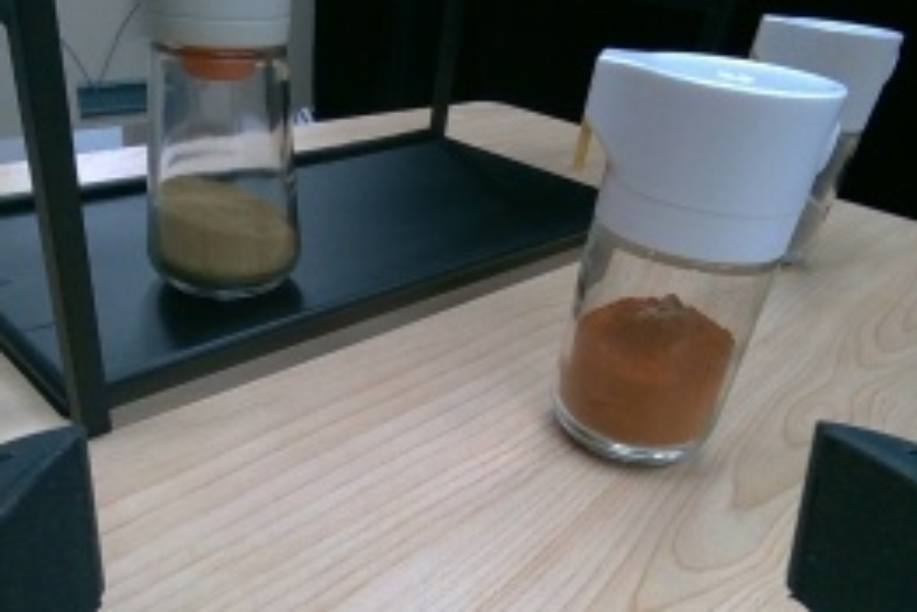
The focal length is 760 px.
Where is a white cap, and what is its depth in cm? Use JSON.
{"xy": [715, 124], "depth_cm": 21.3}
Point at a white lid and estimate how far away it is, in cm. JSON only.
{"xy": [211, 26], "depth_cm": 27.8}
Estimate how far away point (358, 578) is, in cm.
23.1
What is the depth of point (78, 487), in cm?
9.1
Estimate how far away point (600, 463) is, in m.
0.289
